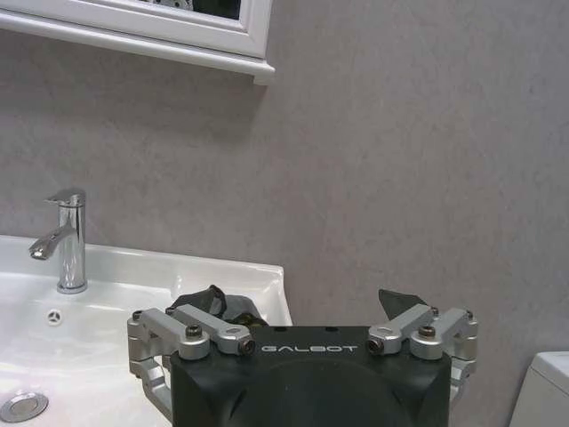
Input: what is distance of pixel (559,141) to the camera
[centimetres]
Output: 77.3
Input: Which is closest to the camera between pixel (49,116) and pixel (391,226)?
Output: pixel (49,116)
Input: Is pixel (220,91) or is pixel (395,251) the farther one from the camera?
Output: pixel (395,251)
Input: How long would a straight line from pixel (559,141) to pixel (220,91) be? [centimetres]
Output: 75.6
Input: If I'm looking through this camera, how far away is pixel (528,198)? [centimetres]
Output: 79.6
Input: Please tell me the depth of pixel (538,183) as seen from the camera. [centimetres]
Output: 79.1
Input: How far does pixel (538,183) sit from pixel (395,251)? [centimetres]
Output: 36.6
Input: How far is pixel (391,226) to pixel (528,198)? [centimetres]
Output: 33.3
